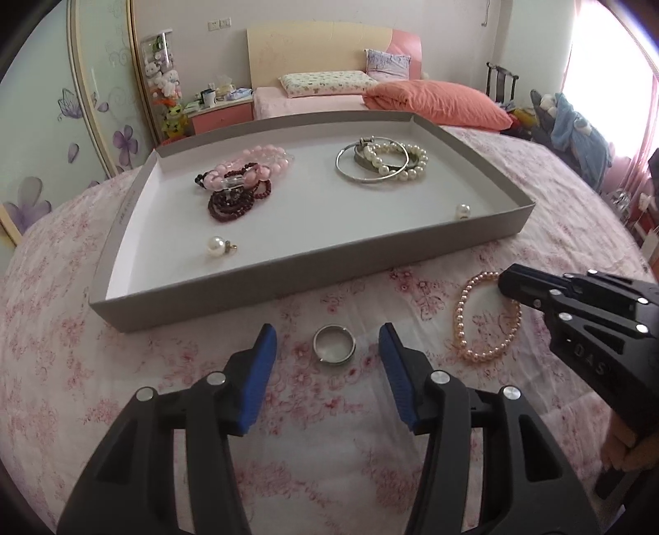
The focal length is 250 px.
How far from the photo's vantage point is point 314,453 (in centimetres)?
8.9

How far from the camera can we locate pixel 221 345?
12.0 centimetres

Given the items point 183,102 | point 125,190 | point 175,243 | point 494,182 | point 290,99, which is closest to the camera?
point 175,243

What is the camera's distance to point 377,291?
0.142 m

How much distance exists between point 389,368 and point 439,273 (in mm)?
79

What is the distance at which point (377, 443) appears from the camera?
9.2cm

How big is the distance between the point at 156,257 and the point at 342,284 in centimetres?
13.5

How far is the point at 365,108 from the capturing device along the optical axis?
1.213 m

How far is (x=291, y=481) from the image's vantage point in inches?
3.15

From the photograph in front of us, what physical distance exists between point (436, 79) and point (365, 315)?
2757mm

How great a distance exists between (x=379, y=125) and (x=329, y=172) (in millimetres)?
121

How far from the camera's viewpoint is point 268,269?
0.371ft

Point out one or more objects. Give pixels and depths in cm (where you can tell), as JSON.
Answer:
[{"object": "tray", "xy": [264, 284], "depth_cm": 12.2}, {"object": "silver ring", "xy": [334, 344]}, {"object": "bright window", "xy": [610, 62]}]

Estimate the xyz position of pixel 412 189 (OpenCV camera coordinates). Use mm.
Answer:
(73, -70, 206)

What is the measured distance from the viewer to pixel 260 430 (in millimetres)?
95

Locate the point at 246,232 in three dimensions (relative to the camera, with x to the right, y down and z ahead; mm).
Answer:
(-57, -25, 169)

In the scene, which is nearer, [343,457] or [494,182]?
[343,457]

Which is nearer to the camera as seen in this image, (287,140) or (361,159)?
(361,159)
